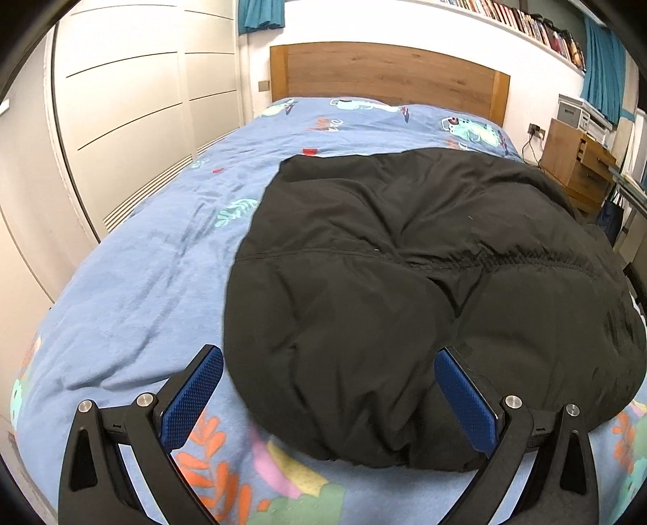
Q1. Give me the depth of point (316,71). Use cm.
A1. Around 113.2 cm.

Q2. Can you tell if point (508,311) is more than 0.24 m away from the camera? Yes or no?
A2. No.

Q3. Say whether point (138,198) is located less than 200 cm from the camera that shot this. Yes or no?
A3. Yes.

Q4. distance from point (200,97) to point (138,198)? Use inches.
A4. Around 24.8 in.

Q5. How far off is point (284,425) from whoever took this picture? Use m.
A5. Around 0.126 m.

